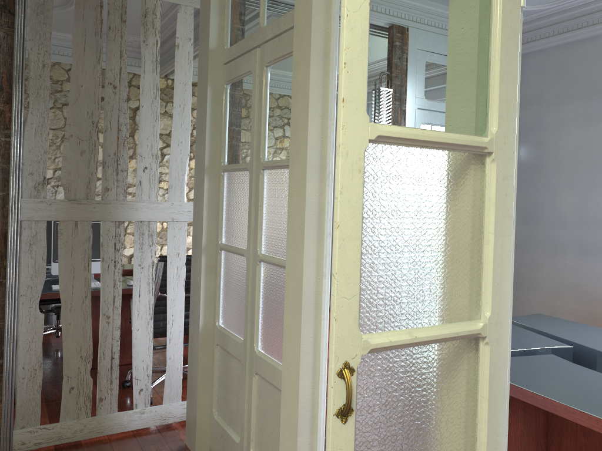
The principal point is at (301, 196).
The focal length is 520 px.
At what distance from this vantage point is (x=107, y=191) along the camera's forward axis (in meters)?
3.02

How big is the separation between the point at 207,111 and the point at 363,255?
2014 millimetres

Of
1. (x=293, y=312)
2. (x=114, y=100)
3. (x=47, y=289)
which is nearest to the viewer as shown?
(x=293, y=312)

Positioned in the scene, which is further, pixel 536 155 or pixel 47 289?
pixel 536 155

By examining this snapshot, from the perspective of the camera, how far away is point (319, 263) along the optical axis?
1.94 meters

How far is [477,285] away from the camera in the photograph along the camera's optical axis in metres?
1.22

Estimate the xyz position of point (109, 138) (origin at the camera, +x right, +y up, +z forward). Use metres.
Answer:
(-1.11, 0.34, 3.02)

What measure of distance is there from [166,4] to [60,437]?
325cm

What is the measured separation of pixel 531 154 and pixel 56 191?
15.4 ft

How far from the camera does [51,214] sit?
287 centimetres

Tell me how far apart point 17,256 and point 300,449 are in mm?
1852

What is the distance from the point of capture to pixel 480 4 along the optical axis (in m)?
1.21

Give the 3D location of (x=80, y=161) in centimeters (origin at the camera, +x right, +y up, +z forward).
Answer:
(-125, 20, 295)

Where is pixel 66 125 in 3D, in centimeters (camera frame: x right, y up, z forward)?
(-131, 40, 291)

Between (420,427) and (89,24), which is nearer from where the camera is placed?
(420,427)

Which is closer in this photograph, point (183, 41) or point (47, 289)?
point (183, 41)

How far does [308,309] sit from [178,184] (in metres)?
1.60

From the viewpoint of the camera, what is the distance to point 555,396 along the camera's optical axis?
7.14ft

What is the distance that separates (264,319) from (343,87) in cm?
161

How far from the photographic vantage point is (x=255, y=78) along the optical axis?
2.52 meters

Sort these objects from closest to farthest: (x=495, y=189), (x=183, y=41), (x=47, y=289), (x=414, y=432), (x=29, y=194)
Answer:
(x=414, y=432) → (x=495, y=189) → (x=29, y=194) → (x=183, y=41) → (x=47, y=289)

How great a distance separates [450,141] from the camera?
1.15 meters

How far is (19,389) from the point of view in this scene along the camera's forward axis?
9.24 ft
